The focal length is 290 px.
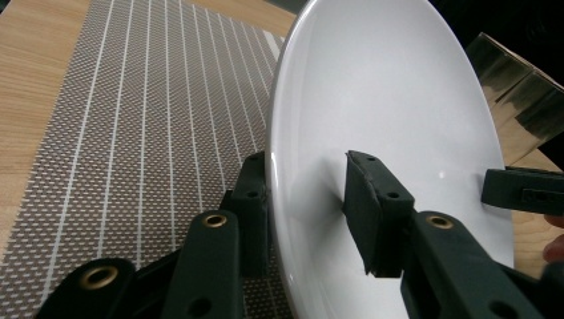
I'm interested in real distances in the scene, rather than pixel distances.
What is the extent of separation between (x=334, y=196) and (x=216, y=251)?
0.06 m

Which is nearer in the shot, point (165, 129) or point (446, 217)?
point (446, 217)

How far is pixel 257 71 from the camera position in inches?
9.87

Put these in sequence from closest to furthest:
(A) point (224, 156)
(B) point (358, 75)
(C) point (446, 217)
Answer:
(C) point (446, 217) < (B) point (358, 75) < (A) point (224, 156)

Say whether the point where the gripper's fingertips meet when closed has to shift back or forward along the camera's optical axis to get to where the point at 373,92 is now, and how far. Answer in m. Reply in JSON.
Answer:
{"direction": "forward", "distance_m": 0.040}

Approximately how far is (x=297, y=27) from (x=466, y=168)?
0.16 metres

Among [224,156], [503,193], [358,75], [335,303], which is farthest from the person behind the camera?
[503,193]

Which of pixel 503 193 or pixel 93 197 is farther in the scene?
pixel 503 193

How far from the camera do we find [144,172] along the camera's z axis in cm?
13.3

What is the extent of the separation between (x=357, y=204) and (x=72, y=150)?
0.395 feet

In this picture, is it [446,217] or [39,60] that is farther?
[39,60]

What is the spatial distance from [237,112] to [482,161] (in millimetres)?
170

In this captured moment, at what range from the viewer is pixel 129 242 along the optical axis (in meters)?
0.11

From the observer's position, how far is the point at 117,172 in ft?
0.42

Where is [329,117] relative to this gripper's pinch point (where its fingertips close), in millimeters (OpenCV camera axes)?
(9, -25, 6)

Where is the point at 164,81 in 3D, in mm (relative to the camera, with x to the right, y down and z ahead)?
(-76, -50, 184)

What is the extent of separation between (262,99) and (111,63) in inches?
4.01

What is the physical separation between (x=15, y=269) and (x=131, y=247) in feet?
0.11

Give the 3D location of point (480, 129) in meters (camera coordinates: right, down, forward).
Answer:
(0.135, -0.021, 0.196)

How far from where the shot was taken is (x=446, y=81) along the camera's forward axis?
0.19 m

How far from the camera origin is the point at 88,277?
54 millimetres

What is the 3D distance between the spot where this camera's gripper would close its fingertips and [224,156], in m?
0.07

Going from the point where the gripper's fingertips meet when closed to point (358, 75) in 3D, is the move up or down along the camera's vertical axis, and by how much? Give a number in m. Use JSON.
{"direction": "up", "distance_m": 0.049}

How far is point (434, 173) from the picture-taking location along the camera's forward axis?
0.18 m

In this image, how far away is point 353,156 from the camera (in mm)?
98

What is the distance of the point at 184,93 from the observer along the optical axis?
185mm

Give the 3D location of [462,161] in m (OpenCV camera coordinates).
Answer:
(0.120, 0.001, 0.192)
